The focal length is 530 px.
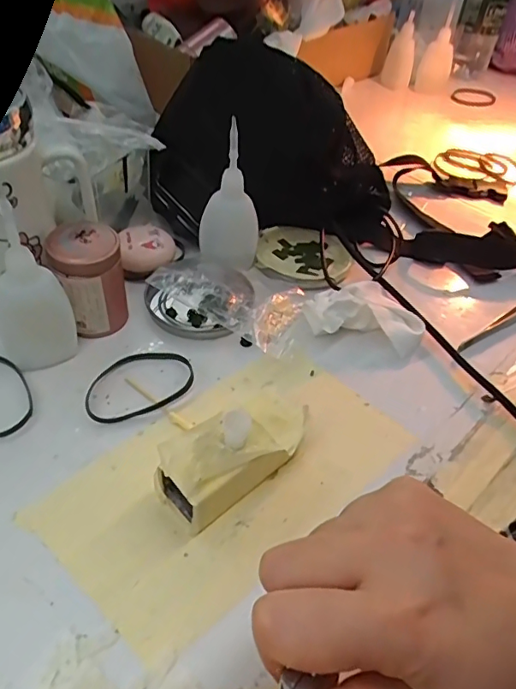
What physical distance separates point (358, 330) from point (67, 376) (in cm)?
20.5

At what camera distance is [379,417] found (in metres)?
0.336

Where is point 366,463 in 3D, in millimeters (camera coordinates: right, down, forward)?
(64, 70, 310)

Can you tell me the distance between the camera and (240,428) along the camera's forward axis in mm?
271

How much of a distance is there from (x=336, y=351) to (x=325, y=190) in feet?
0.485

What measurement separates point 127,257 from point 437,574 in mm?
313

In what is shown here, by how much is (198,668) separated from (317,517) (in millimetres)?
93

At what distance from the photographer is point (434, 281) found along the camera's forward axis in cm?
44.8

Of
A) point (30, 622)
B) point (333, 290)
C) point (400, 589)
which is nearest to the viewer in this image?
point (400, 589)

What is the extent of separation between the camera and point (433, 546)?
175 millimetres

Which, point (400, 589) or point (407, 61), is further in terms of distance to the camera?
point (407, 61)

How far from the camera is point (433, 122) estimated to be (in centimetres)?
69.2

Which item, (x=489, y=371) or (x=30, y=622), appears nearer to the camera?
(x=30, y=622)

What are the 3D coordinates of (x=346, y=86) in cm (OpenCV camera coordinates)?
(12.6, -36.5, 75.0)

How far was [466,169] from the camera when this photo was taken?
1.959ft

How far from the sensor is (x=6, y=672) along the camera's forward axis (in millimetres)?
225

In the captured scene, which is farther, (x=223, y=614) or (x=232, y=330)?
(x=232, y=330)

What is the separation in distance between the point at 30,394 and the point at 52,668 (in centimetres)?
15.5

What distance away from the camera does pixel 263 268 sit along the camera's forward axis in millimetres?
427

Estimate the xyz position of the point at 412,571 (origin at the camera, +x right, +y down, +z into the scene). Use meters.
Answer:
(0.048, 0.071, 0.165)

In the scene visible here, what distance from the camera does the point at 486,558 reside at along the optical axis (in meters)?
0.186

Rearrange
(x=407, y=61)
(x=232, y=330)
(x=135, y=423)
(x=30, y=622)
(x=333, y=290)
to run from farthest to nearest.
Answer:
(x=407, y=61) → (x=333, y=290) → (x=232, y=330) → (x=135, y=423) → (x=30, y=622)

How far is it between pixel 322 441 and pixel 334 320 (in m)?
0.088
